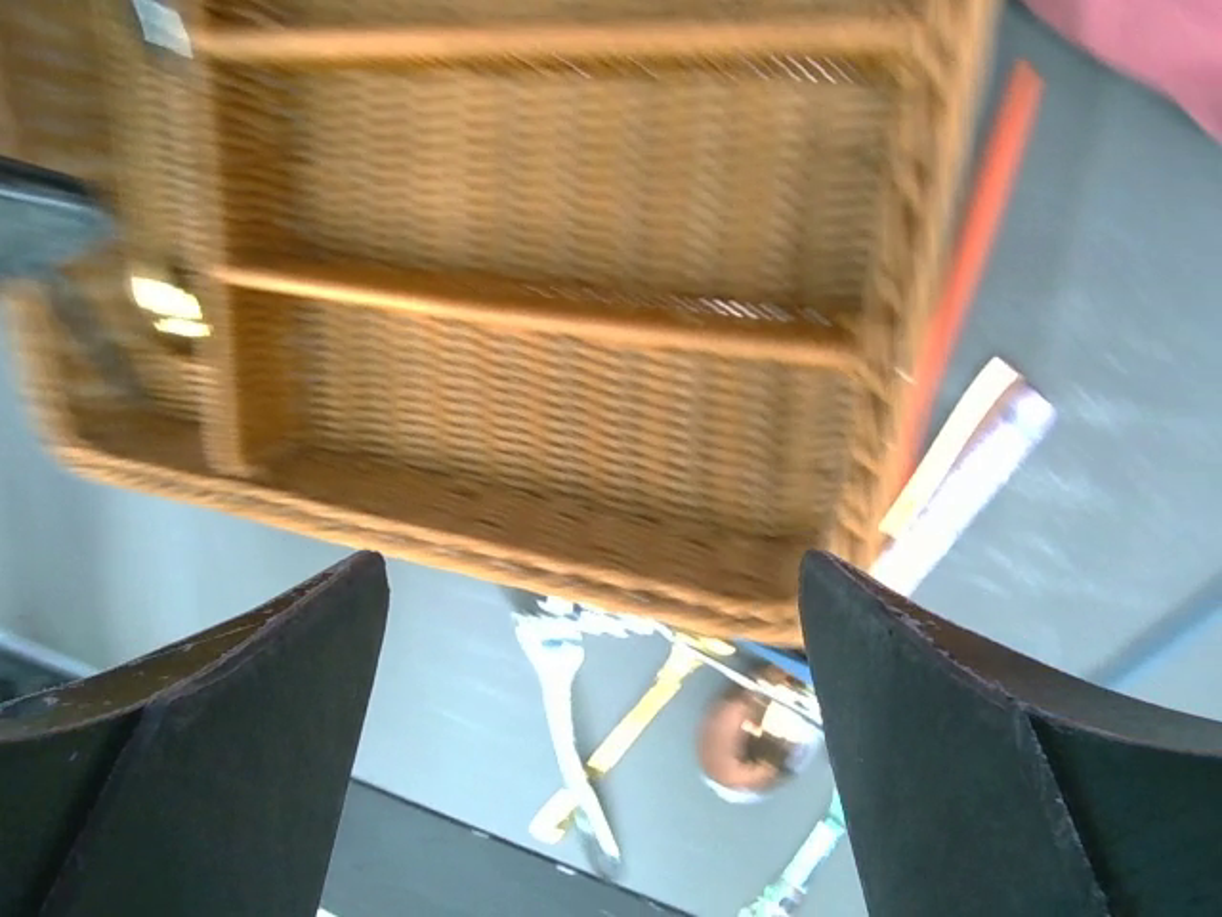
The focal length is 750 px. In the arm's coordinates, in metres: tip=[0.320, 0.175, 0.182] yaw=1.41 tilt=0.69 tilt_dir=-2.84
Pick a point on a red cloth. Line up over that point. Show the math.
Red cloth: pixel (1165, 42)
Where the gripper would land: (737, 417)
Error right in the image ≈ 0.117 m
Error up in the image ≈ 0.119 m
Image right, in the arm's axes = (cos(yaw), sin(yaw)) = (cos(1.41), sin(1.41)) = (0.160, 0.987)
Image up, in the arm's axes = (-sin(yaw), cos(yaw)) = (-0.987, 0.160)
Move = error right · image right + error up · image up = 0.117 · (0.160, 0.987) + 0.119 · (-0.987, 0.160) = (-0.099, 0.135) m
New position = tip + move = (0.320, 0.175) + (-0.099, 0.135) = (0.221, 0.310) m
Distance to move = √((-0.099)² + 0.135²) = 0.167 m
Lined up already (within 0.02 m)? 0.167 ≥ 0.02, so no
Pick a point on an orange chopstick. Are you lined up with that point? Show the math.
Orange chopstick: pixel (1020, 106)
Where the gripper would land: (737, 417)
Error right in the image ≈ 0.087 m
Error up in the image ≈ 0.109 m
Image right, in the arm's axes = (cos(yaw), sin(yaw)) = (cos(1.41), sin(1.41)) = (0.160, 0.987)
Image up, in the arm's axes = (-sin(yaw), cos(yaw)) = (-0.987, 0.160)
Move = error right · image right + error up · image up = 0.087 · (0.160, 0.987) + 0.109 · (-0.987, 0.160) = (-0.094, 0.103) m
New position = tip + move = (0.320, 0.175) + (-0.094, 0.103) = (0.226, 0.278) m
Distance to move = √((-0.094)² + 0.103²) = 0.139 m
Lined up (within 0.02 m)? 0.139 ≥ 0.02, so no
